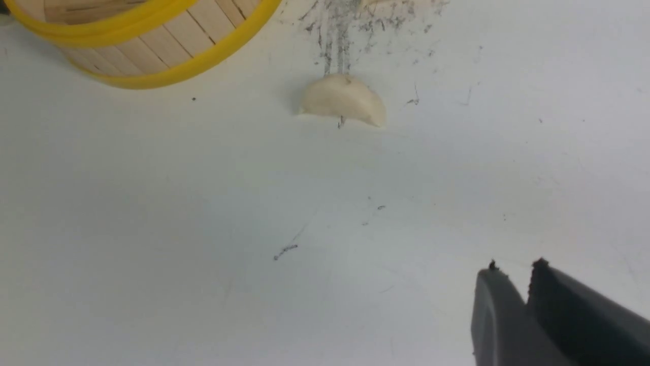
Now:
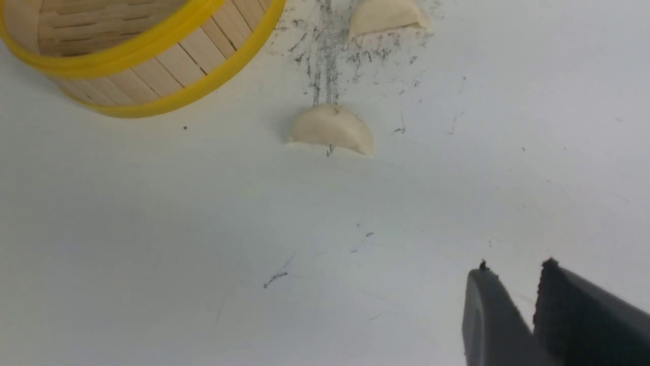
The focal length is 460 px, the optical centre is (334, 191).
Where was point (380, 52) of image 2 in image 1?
[393, 20]
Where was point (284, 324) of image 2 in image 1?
[294, 296]
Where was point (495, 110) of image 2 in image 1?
[513, 80]
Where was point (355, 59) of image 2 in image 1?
[368, 27]
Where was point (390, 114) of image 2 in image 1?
[403, 84]
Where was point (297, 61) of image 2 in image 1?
[308, 30]
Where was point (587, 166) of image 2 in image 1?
[606, 138]
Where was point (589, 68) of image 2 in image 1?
[611, 37]
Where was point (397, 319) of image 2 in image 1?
[408, 292]
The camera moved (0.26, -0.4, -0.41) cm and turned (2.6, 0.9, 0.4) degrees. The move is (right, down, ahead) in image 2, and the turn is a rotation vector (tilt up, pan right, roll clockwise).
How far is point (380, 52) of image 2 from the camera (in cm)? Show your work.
In image 1: (393, 20)
Lens distortion: small
Without the rotation = (393, 20) rotated by (-2.6, -0.9, -0.4) degrees = (384, 43)
Shift in y = 43 - 52 = -9 px, too small to triangulate
Depth by eye: about 31.9 cm
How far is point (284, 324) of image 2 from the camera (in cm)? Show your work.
In image 1: (294, 296)
Lens distortion: small
Without the rotation = (294, 296) rotated by (-2.6, -0.9, -0.4) degrees = (287, 319)
Shift in y = 319 - 324 = -5 px, too small to triangulate
Depth by eye: about 26.6 cm
